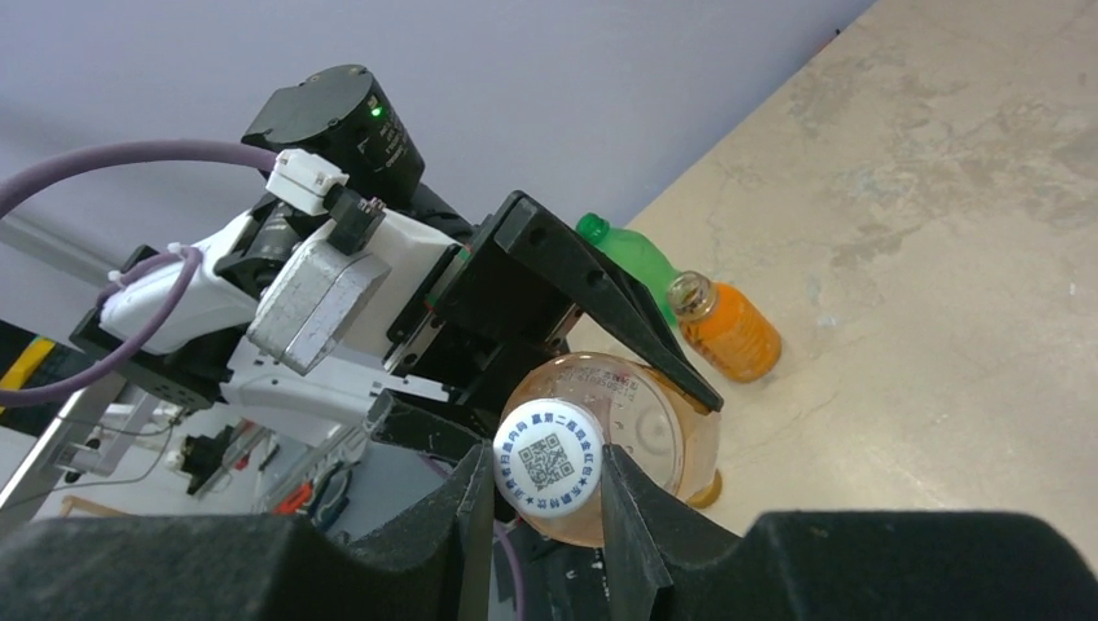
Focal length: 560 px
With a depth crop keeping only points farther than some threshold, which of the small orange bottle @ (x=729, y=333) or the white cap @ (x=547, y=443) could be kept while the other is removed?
The small orange bottle.
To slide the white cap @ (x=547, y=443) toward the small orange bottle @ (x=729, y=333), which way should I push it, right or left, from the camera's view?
Right.
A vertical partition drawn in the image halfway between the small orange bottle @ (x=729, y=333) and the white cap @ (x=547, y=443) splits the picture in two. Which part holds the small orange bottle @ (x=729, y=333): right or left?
Right.
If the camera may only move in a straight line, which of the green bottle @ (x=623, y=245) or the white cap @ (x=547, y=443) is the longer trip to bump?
The green bottle.
